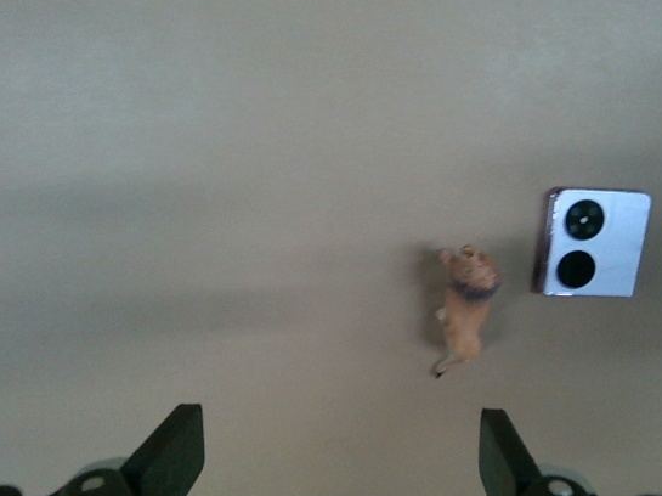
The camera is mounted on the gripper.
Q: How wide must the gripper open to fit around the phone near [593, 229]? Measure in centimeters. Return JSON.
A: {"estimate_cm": 7.9}
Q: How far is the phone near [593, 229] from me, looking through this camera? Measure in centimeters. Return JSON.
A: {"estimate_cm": 35.8}
